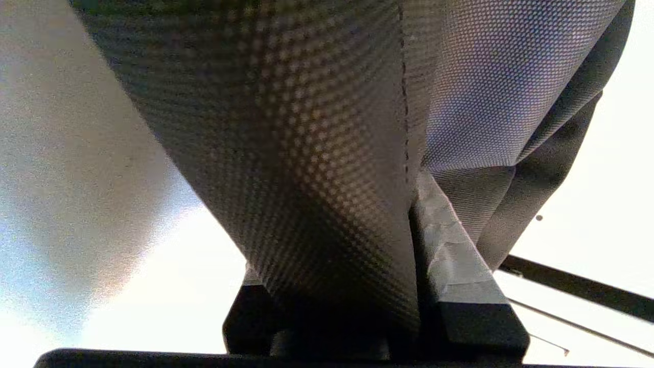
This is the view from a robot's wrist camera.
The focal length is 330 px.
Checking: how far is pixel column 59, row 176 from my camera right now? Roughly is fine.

around 96 mm

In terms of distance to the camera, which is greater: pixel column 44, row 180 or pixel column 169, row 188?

pixel column 169, row 188

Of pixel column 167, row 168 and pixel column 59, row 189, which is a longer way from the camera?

pixel column 167, row 168

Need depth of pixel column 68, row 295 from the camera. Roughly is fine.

around 114 mm

